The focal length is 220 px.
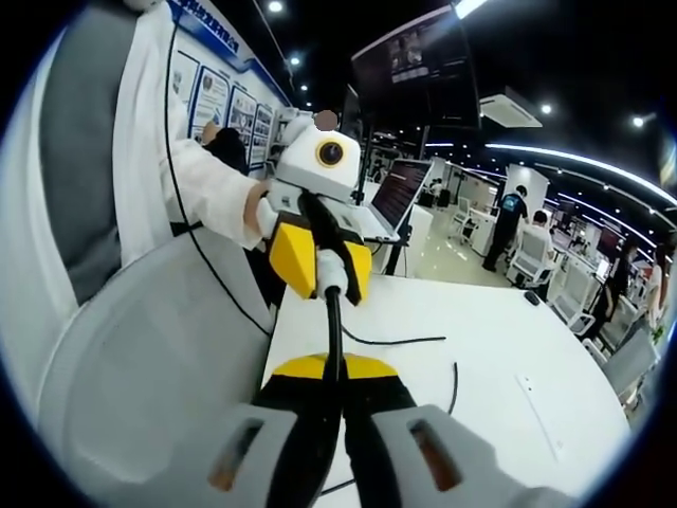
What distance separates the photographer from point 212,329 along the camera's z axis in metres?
0.276

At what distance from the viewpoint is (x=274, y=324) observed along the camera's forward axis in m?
0.453

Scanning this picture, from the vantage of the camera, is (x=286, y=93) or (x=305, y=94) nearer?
(x=286, y=93)

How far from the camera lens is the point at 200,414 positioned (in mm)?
201

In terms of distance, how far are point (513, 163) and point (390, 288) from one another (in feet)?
20.994

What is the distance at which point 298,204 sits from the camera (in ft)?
0.580

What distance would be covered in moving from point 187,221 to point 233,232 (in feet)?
0.258

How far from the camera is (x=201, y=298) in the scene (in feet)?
0.882

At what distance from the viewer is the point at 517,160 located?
4.096 metres

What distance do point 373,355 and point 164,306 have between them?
379 mm

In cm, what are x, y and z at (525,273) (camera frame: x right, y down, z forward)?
(226.2, 21.7, 197.5)

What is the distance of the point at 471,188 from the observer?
16.320ft

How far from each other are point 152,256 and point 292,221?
19.6 cm

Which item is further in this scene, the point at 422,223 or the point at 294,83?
the point at 294,83

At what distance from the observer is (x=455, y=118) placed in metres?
0.428

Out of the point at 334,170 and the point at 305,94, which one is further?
the point at 305,94

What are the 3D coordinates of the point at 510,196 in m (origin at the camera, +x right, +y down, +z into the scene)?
(2.705, -0.926, 2.625)

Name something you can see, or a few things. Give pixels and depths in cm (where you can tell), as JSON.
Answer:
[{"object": "white cable gland", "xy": [330, 276]}, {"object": "black cable", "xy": [334, 322]}, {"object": "tabletop", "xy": [477, 339], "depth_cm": 48.5}]
